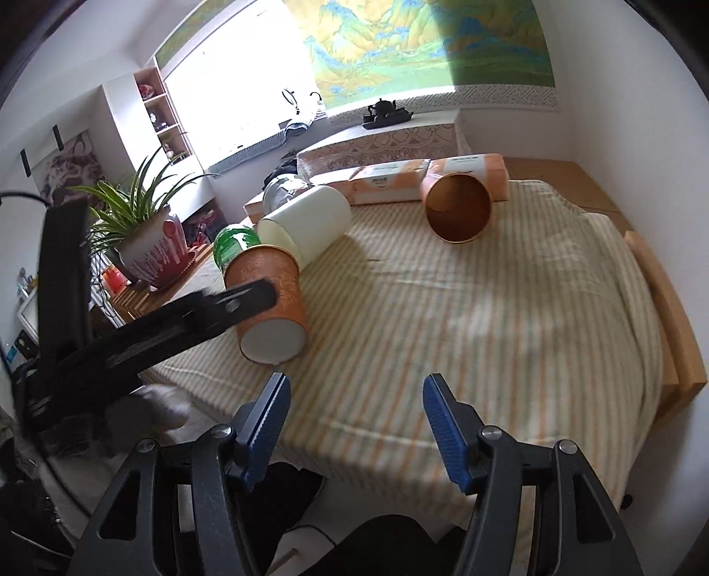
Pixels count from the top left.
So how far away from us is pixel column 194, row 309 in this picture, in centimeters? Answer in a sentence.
Measured from the camera, pixel column 194, row 309 is 10 centimeters away.
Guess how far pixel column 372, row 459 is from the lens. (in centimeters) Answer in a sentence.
In camera coordinates, pixel column 372, row 459 has a depth of 14 centimeters.
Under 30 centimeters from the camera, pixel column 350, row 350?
yes
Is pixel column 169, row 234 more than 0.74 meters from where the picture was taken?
no
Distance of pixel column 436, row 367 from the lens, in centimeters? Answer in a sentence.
The estimated depth of pixel column 436, row 367 from the camera is 17 centimeters.
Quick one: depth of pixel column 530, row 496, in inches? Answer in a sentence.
From the viewpoint of this photo, pixel column 530, row 496 is 4 inches away.
